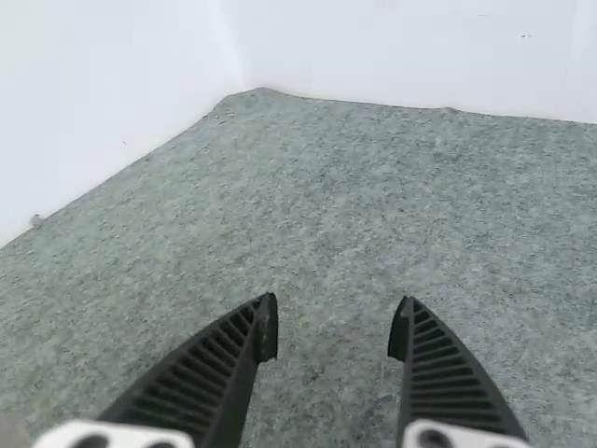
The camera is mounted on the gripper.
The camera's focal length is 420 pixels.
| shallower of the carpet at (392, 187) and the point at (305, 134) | the carpet at (392, 187) |
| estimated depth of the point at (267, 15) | 43 centimetres |
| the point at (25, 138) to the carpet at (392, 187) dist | 32 centimetres |
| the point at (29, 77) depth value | 36 centimetres |
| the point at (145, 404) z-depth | 8 centimetres |
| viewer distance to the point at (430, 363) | 10 centimetres |
